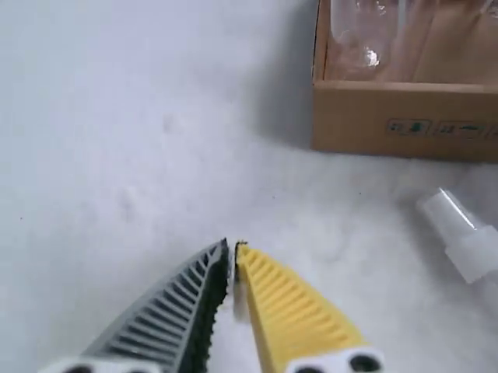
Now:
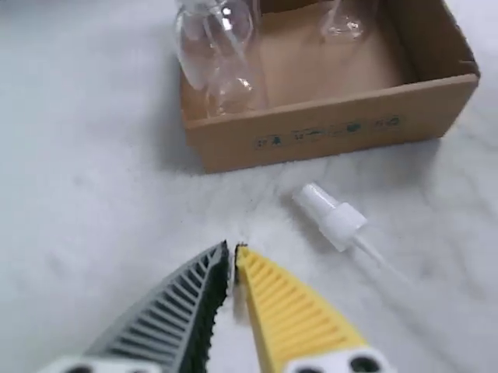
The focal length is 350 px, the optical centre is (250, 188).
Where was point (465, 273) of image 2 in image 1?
out of view
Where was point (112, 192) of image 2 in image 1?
[202, 148]
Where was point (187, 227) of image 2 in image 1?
[280, 206]
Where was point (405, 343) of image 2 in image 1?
out of view
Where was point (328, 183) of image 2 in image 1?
[463, 196]
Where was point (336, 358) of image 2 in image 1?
on the gripper
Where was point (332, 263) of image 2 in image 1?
[453, 294]
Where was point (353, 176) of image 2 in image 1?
[497, 195]
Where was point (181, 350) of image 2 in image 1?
on the gripper
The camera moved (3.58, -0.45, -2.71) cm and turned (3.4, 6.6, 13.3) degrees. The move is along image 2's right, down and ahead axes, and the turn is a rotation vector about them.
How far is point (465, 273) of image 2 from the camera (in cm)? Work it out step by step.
Same point in image 1: out of view, so can't triangulate
Depth by eye ≈ 17.8 cm
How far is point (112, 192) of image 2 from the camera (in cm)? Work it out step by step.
Same point in image 1: (202, 148)
Lens distortion: small
Without the rotation = (202, 148) rotated by (-3.4, -6.6, -13.3) degrees = (155, 185)
Disparity in x = 155 - 112 = 43 px
Pixels from centre = 155 - 250 = -95 px
Depth = (focal length · move right - pixels from centre · move ahead) / disparity = (350 · 3.58 - (-95) · (-2.71)) / 43 = (1253 - 257.45) / 43 = 995.55 / 43 = 23.2 cm
